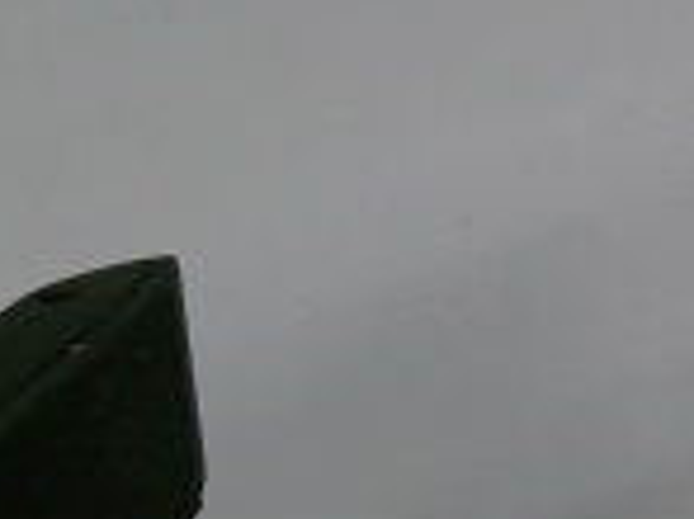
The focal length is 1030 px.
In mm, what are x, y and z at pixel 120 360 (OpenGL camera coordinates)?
(-17, -8, -87)

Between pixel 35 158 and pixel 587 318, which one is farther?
pixel 35 158

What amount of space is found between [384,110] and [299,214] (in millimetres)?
32

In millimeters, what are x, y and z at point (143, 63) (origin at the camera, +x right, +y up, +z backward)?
(-44, 44, -252)

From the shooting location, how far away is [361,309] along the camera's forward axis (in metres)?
0.217

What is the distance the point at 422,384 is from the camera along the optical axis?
20.7 cm

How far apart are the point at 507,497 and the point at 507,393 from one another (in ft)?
0.069

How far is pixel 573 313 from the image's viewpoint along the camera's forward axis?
210 millimetres

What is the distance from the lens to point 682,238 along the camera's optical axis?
0.703ft

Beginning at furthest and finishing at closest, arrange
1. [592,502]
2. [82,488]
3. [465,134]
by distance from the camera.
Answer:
[465,134] > [592,502] > [82,488]

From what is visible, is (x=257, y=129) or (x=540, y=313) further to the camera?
(x=257, y=129)

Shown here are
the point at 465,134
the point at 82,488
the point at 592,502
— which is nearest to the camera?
the point at 82,488

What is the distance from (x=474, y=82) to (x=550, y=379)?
0.248 ft

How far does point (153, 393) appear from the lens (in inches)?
3.59

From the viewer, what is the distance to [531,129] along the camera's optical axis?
232 mm

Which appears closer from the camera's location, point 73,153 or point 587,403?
point 587,403

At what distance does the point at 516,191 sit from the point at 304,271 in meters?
0.049

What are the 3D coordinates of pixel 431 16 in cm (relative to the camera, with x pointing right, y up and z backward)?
(2.1, 5.8, -25.0)

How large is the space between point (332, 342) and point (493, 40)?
0.084m

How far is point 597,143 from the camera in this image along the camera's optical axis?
8.98 inches

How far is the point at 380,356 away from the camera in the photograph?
21.1 centimetres

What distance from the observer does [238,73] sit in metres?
0.248
